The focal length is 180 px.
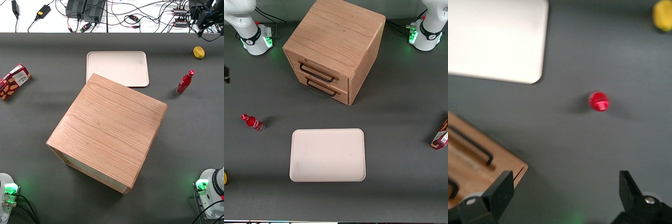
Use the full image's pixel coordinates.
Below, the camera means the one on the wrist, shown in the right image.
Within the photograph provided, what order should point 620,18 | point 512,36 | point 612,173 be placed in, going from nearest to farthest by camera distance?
1. point 620,18
2. point 512,36
3. point 612,173

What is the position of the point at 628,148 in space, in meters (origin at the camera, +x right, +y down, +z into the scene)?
(0.239, 0.126, 0.606)

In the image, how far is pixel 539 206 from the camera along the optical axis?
0.681m

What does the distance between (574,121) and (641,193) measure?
507mm

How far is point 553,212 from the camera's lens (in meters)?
0.679

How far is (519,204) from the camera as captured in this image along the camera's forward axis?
687 mm

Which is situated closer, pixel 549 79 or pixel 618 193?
pixel 549 79

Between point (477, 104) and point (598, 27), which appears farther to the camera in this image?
point (477, 104)

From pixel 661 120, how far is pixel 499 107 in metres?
0.549

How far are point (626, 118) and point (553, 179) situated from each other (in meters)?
0.342

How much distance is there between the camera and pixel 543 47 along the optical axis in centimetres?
57.8

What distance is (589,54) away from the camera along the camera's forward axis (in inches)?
22.31

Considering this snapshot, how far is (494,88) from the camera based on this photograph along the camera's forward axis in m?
0.620

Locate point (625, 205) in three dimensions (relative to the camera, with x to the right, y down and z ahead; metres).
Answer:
(0.043, 0.063, 0.116)

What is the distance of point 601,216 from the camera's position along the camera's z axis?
66.2 centimetres

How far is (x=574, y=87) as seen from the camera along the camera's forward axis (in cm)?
58.9

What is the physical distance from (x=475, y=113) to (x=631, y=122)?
1.753 ft

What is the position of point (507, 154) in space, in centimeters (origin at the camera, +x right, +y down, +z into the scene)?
(-18.0, 14.6, 63.6)

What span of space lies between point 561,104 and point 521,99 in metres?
0.137

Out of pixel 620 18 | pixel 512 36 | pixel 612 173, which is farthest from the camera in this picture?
pixel 612 173

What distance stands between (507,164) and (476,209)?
1.712ft

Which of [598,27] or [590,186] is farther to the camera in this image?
[590,186]

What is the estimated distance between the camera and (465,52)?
0.608 meters
